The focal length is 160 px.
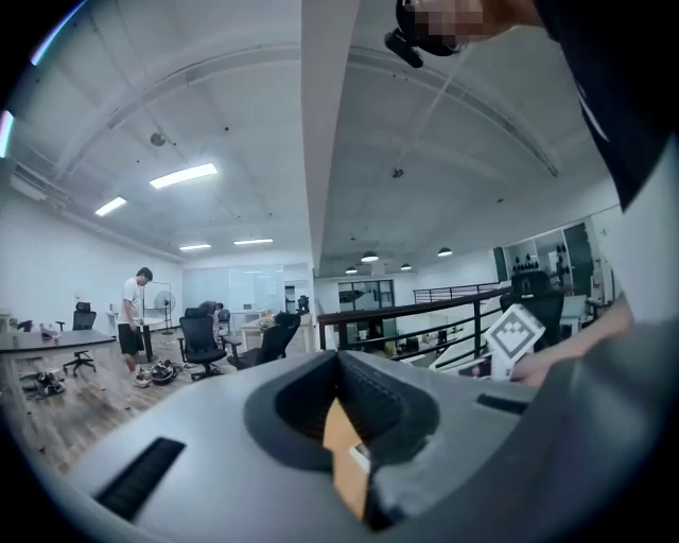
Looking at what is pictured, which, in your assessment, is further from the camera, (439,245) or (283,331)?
(439,245)

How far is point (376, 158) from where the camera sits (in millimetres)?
2560

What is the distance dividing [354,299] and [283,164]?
554.6 centimetres

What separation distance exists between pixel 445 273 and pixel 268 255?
23.130 ft

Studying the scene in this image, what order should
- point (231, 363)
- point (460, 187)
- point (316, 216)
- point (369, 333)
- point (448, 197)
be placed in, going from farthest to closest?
point (369, 333)
point (448, 197)
point (460, 187)
point (316, 216)
point (231, 363)

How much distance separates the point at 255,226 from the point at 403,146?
474.8 cm

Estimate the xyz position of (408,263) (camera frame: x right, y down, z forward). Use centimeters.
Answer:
(306.7, -35.3, 678.8)

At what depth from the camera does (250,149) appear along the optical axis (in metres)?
2.136

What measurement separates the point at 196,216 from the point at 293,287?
12.855ft

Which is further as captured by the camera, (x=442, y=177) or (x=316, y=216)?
(x=442, y=177)

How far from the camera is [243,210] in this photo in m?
3.948

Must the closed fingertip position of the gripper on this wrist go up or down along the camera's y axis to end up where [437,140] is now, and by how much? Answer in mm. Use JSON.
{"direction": "up", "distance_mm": 2313}

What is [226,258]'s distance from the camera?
485.7cm

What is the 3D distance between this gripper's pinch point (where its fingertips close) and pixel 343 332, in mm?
1070

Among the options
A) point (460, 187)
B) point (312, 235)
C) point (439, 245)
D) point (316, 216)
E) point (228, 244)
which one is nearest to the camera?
point (316, 216)

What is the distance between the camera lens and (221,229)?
468.5cm

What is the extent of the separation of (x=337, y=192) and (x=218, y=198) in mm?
2967

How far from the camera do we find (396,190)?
11.316 feet

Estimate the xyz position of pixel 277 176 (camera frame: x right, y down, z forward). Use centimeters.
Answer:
(-131.2, -200.0, 295.9)

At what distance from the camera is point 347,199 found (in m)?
3.793

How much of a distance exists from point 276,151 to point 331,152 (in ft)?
6.734

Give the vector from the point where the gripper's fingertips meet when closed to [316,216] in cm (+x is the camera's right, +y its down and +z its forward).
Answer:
(-31.0, -76.5, 190.1)

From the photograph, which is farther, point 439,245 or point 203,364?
point 439,245

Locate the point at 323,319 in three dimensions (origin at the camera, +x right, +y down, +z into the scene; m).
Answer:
(-0.117, 0.335, 1.078)

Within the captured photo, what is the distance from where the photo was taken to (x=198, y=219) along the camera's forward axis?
3767 mm

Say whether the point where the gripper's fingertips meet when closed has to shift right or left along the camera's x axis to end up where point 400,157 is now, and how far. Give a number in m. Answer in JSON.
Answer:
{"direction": "right", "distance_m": 1.120}

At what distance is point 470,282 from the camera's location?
17.100 ft
